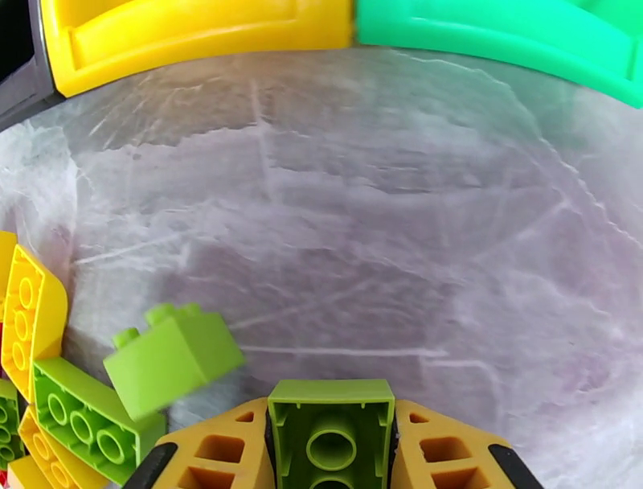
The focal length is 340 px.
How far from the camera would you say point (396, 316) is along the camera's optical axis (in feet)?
0.336

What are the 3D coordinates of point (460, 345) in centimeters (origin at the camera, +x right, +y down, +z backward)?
(4.2, 3.1, -10.0)

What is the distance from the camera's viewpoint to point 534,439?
92 mm

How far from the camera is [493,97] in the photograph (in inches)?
4.27

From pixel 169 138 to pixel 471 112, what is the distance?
11.5 centimetres

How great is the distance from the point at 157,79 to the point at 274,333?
0.393ft

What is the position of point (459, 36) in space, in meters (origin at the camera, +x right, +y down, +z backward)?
(0.037, -0.060, -0.077)

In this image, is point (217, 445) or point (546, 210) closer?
point (217, 445)

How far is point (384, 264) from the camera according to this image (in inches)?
4.13

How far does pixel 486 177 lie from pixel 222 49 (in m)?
0.097

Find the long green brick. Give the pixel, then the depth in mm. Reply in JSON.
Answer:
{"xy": [88, 417], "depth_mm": 86}

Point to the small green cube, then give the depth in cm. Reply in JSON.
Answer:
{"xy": [173, 358], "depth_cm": 7.6}

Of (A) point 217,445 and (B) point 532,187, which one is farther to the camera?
(B) point 532,187

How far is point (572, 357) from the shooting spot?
0.310 ft

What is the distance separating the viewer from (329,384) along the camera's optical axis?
9.2cm

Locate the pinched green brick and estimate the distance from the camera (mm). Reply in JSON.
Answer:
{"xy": [331, 402], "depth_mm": 74}

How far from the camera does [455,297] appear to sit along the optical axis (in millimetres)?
102

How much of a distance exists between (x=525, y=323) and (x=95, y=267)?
16.4 cm

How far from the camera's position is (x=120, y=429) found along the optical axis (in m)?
0.088
